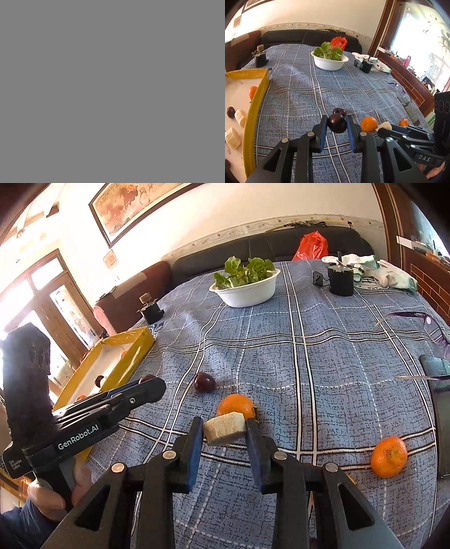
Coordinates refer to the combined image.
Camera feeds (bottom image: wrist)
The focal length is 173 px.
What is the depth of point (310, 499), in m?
0.096
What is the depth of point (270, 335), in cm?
23.8
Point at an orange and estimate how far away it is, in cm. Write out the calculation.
Position in the image: (236, 405)
Endpoints: (220, 403), (254, 408)
Apparent size = √((254 - 220)² + (408 - 403)²) = 34 px
Real size ≈ 3.1 cm
Distance = focal length × real size / apparent size = 173 × 3.1 / 34 = 15.8 cm
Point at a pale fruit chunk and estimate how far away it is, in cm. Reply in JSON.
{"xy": [224, 428], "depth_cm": 11.1}
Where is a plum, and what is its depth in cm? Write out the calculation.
Position in the image: (203, 382)
Endpoints: (193, 382), (215, 382)
Apparent size = 215 - 193 = 22 px
Real size ≈ 2.7 cm
Distance = focal length × real size / apparent size = 173 × 2.7 / 22 = 21.2 cm
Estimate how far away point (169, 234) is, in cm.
131.9
